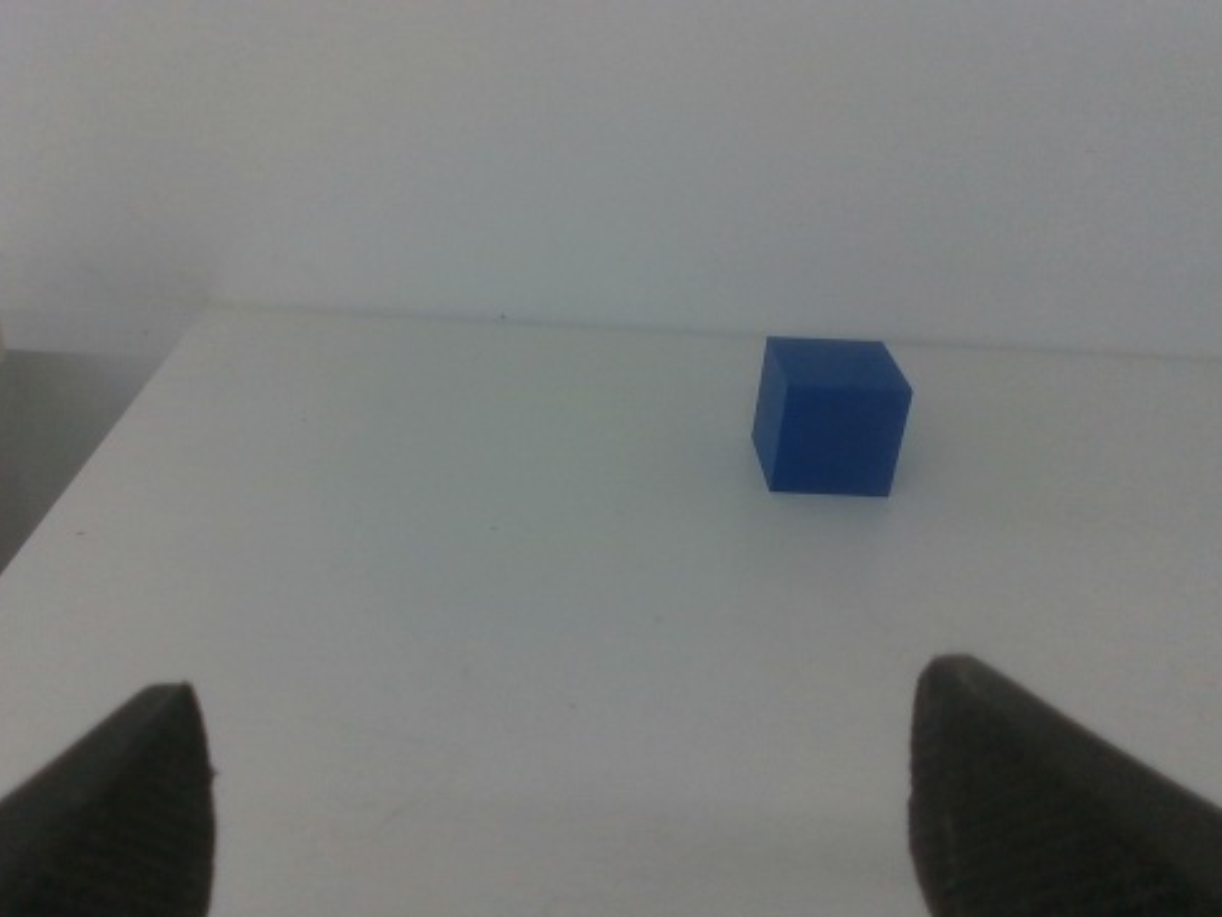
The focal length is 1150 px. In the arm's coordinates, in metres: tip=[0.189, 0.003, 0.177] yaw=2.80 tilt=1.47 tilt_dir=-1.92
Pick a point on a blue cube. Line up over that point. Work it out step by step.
Blue cube: at (831, 406)
Spot straight below the gripper: below the image
Gap right in the image ≈ 0.121 m
Gap up in the image ≈ 0.329 m
Image right, in the arm's axes = (cos(yaw), sin(yaw)) = (cos(2.80), sin(2.80)) = (-0.942, 0.335)
Image up, in the arm's axes = (-sin(yaw), cos(yaw)) = (-0.335, -0.942)
Move = gap right × image right + gap up × image up = 0.121 × (-0.942, 0.335) + 0.329 × (-0.335, -0.942) = (-0.224, -0.269) m
Goal = tip + move = (0.189, 0.003) + (-0.224, -0.269) = (-0.035, -0.266) m
Distance to move = √((-0.224)² + (-0.269)²) = 0.350 m
Lined up already (within 0.02 m)? 0.350 ≥ 0.02, so no
